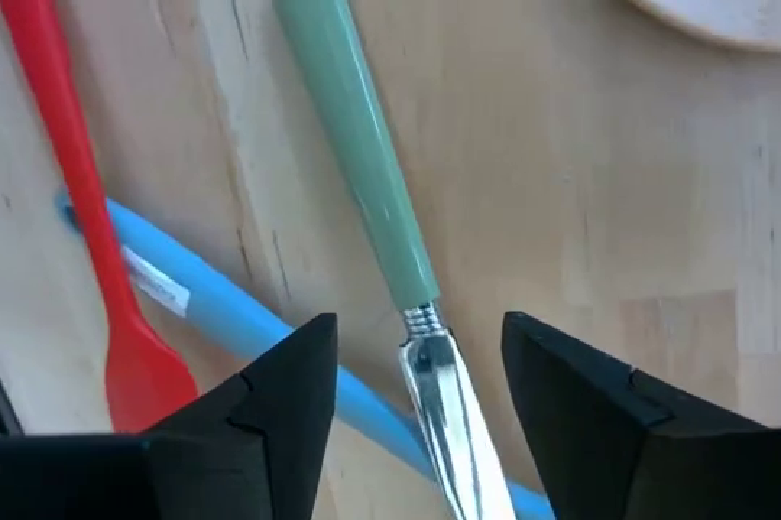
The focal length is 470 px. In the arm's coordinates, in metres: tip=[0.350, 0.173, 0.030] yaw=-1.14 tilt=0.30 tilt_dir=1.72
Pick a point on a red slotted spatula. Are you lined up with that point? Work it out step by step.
Red slotted spatula: pixel (151, 389)
Spot straight below the gripper: (454, 291)
Gap right in the image ≈ -0.098 m
Gap up in the image ≈ -0.039 m
Image right, in the arm's axes = (cos(yaw), sin(yaw)) = (cos(-1.14), sin(-1.14)) = (0.418, -0.909)
Image up, in the arm's axes = (-sin(yaw), cos(yaw)) = (0.909, 0.418)
Move = gap right * image right + gap up * image up = -0.098 * (0.418, -0.909) + (-0.039) * (0.909, 0.418) = (-0.076, 0.073) m
New position = tip + move = (0.350, 0.173) + (-0.076, 0.073) = (0.274, 0.246) m
Distance to move = sqrt((-0.076)^2 + 0.073^2) = 0.105 m
Lined up (within 0.02 m)? 0.105 >= 0.02, so no
